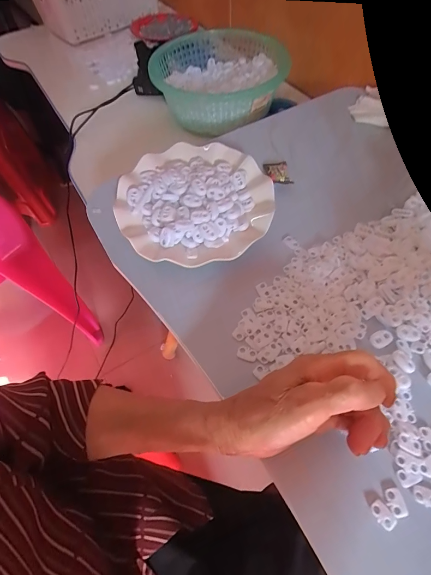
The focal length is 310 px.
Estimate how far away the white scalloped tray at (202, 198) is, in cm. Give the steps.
Edges: (113, 205), (275, 205)
Actual size: about 18.6 cm
Size in the image = 275 - 113 = 162 px
Depth = focal length * actual size / size in the image = 310 * 18.6 / 162 = 35.6 cm
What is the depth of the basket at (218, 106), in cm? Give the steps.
Edges: (147, 67), (290, 67)
Actual size: about 24.6 cm
Size in the image = 290 - 147 = 143 px
Depth = focal length * actual size / size in the image = 310 * 24.6 / 143 = 53.3 cm
